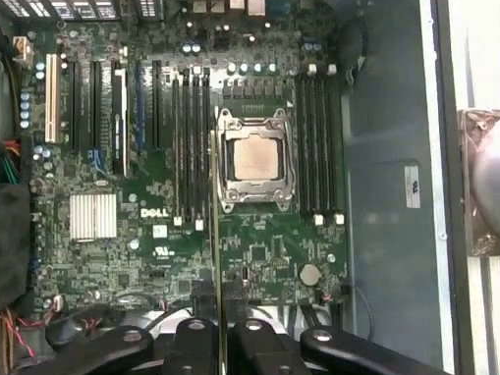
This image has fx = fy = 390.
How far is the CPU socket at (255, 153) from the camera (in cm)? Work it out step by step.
Actual size: about 8.3 cm
Edges: (255, 118), (257, 202)
Apparent size = sqrt((257 - 255)^2 + (202 - 118)^2) = 84 px
Depth = focal length * actual size / apparent size = 390 * 8.3 / 84 = 38.5 cm
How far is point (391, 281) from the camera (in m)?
0.31
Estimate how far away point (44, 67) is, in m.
0.38
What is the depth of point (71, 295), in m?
0.37
